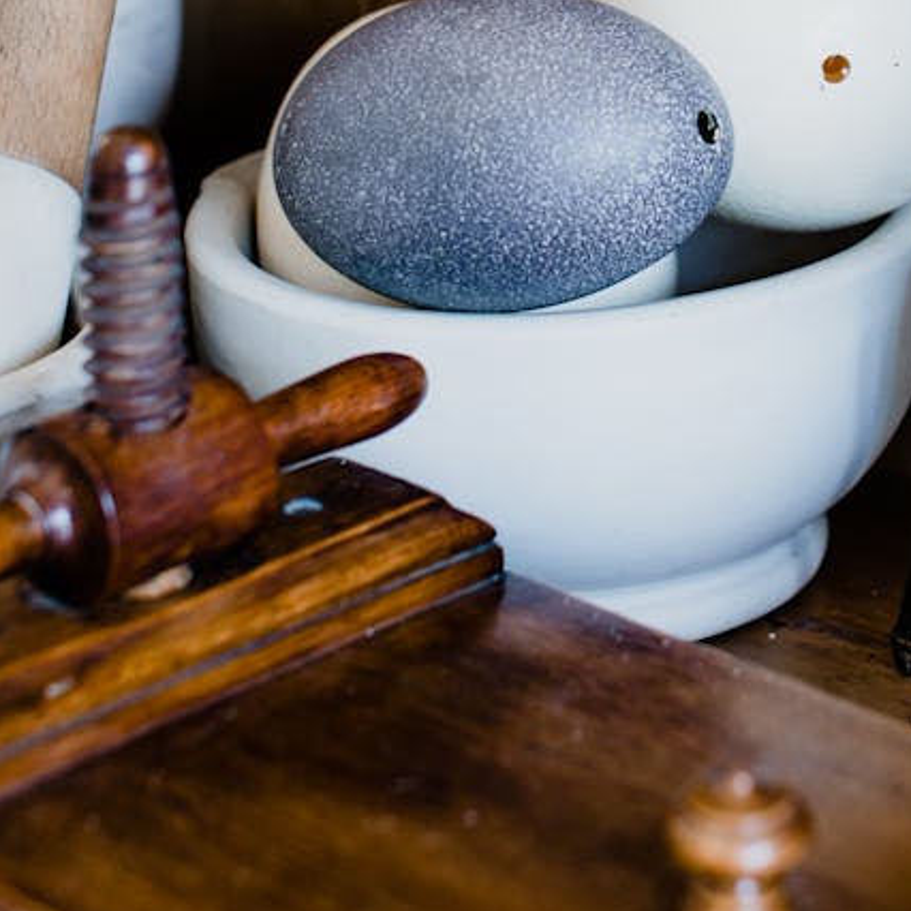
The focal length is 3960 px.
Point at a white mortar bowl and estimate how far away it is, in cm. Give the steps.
Location: (621, 400)
Opposite edges: (202, 349), (888, 428)
Span in the image = sqrt((888 - 202)^2 + (428 - 349)^2) = 691 px
Real span ≈ 20.8 cm
Depth = focal length * real span / span in the image = 3960 * 20.8 / 691 = 119.2 cm
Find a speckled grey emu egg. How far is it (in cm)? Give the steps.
Location: (495, 150)
Opposite edges: (270, 163), (726, 135)
Span in the image = sqrt((726 - 270)^2 + (163 - 135)^2) = 457 px
Real span ≈ 13.4 cm
Depth = focal length * real span / span in the image = 3960 * 13.4 / 457 = 116.1 cm
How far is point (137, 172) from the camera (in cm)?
102.6
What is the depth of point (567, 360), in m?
1.164
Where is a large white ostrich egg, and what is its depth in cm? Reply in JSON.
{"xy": [815, 7], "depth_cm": 120.0}
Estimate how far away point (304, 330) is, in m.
1.186
